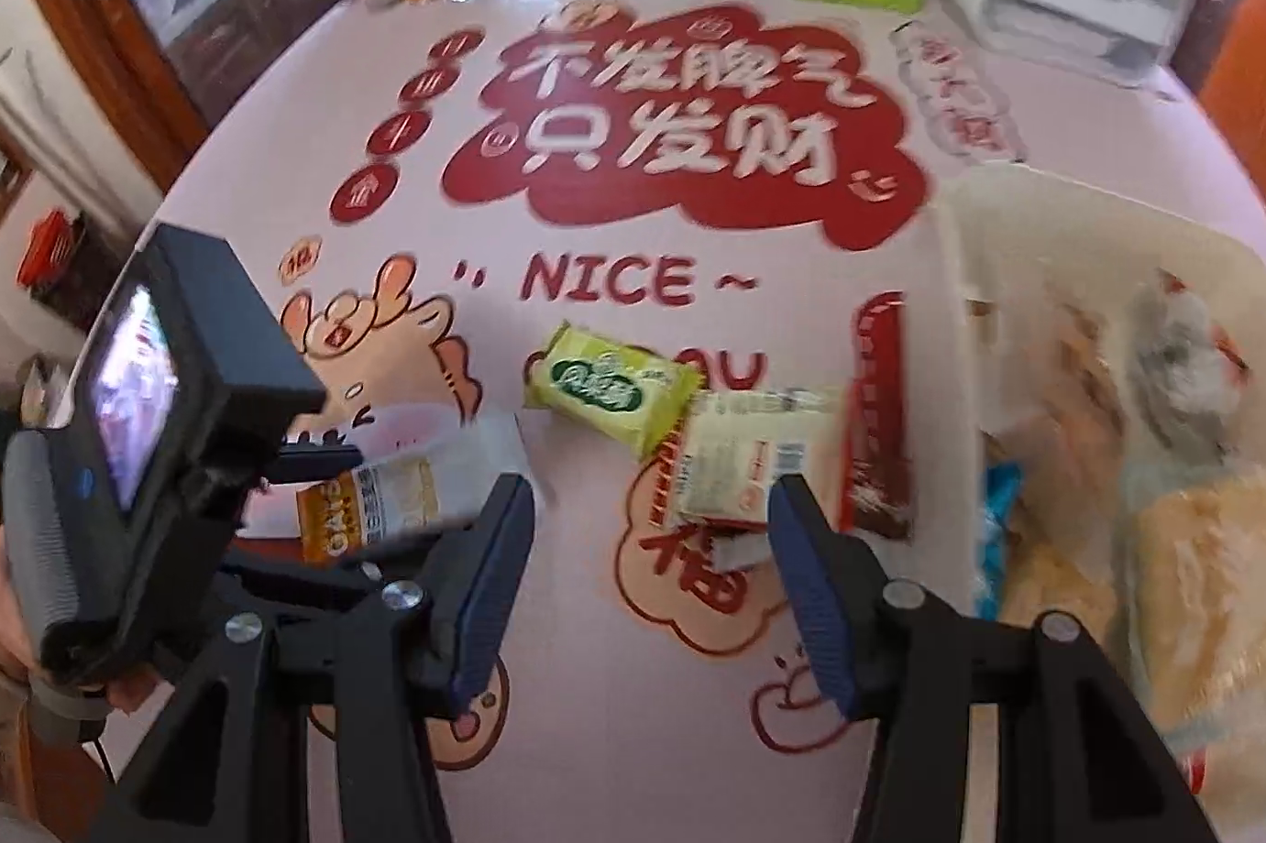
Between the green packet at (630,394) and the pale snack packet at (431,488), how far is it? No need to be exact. It comes to 94mm.
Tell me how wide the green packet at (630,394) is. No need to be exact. roughly 40mm
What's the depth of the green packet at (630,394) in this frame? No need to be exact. It's about 238mm away.
